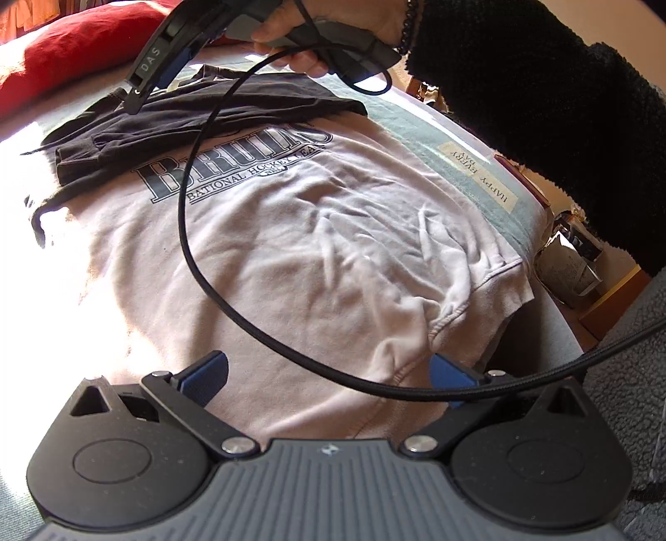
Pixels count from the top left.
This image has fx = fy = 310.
<question>I'm wondering how far point column 335, row 314 is from point column 536, row 399.
A) 0.155 metres
B) 0.107 metres</question>
<answer>A</answer>
<question>Guess how far point column 536, row 399 is from the lens.
A) 0.178 metres
B) 0.115 metres
C) 0.274 metres
D) 0.075 metres</question>
<answer>D</answer>
<question>So how far away from us is point column 252, row 202 in this picture?
A) 0.172 metres
B) 0.541 metres
C) 0.369 metres
D) 0.252 metres</question>
<answer>D</answer>
<question>What's the as-the-crow-flies distance from point column 326, row 136 to point column 466, row 158?
A) 0.276 metres
B) 0.026 metres
C) 0.057 metres
D) 0.126 metres</question>
<answer>A</answer>
